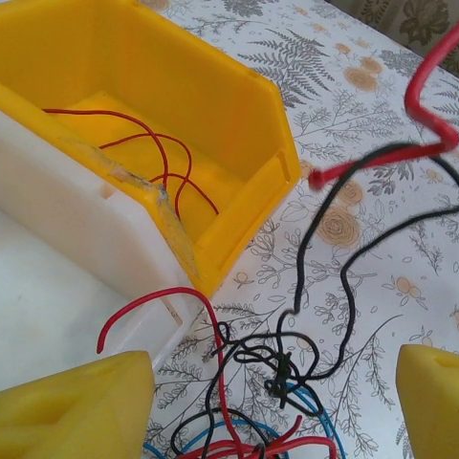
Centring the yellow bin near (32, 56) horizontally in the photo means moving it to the right.
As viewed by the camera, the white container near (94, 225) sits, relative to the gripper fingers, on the left.
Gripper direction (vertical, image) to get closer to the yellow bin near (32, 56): up.
